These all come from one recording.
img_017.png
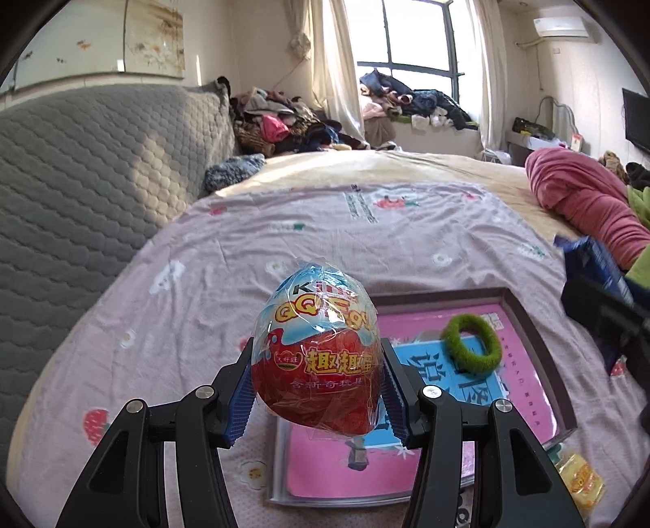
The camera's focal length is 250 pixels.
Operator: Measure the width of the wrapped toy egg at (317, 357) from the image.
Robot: around 51 mm
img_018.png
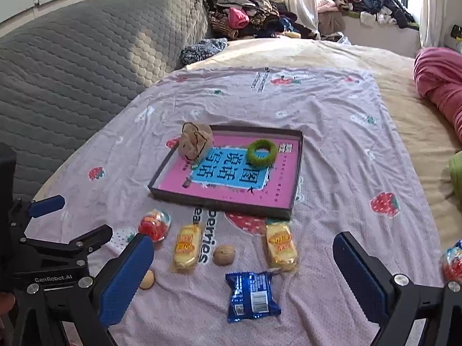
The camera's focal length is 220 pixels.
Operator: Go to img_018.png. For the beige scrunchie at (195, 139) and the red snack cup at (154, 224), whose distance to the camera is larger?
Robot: the beige scrunchie
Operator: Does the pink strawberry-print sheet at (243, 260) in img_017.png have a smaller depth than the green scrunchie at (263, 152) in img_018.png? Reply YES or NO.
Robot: YES
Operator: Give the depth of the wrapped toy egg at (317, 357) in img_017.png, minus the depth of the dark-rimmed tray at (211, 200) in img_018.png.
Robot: -318 mm
